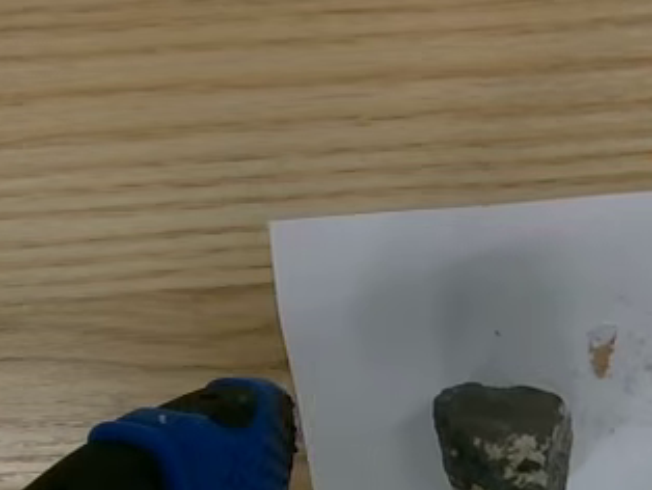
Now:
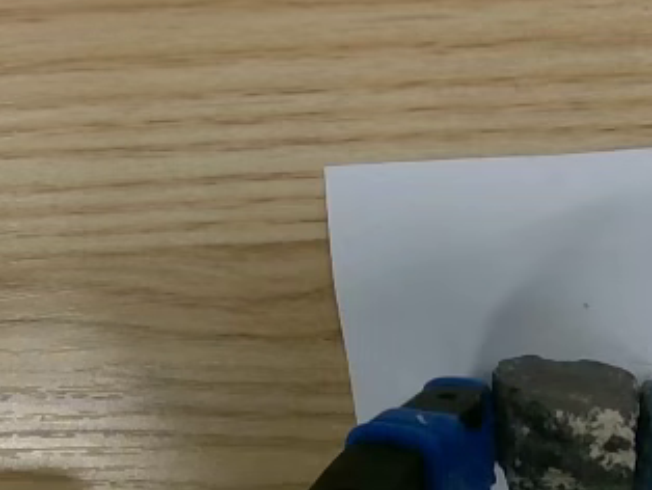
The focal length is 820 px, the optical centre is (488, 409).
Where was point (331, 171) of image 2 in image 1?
[274, 224]
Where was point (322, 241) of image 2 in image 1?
[269, 284]
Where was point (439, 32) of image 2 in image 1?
[361, 107]
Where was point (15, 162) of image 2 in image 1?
[1, 223]
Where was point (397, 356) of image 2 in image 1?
[337, 381]
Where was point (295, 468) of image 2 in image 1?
hidden
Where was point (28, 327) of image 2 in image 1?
[12, 364]
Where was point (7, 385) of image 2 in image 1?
out of view
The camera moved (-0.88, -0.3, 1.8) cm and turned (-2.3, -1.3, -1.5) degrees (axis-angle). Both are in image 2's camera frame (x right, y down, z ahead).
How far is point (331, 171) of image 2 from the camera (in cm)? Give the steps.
In image 1: (274, 224)
Lens distortion: small
Without the rotation = (274, 224) rotated by (2.3, 1.3, 1.5) degrees = (297, 185)
Disparity in x = 297 - 331 = -34 px
Pixels from centre = 297 - 488 = -191 px
Depth = (focal length * move right - pixels from centre * move ahead) / disparity = (820 * (-0.88) - (-191) * 1.8) / (-34) = (-721.6 - (-343.8)) / (-34) = -377.8 / (-34) = 11.1 cm
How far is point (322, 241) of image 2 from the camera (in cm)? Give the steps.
In image 1: (269, 284)
Lens distortion: small
Without the rotation = (269, 284) rotated by (2.3, 1.3, 1.5) degrees = (291, 245)
Disparity in x = 291 - 322 = -31 px
Pixels from centre = 291 - 488 = -197 px
Depth = (focal length * move right - pixels from centre * move ahead) / disparity = (820 * (-0.88) - (-197) * 1.8) / (-31) = (-721.6 - (-354.6)) / (-31) = -367 / (-31) = 11.8 cm
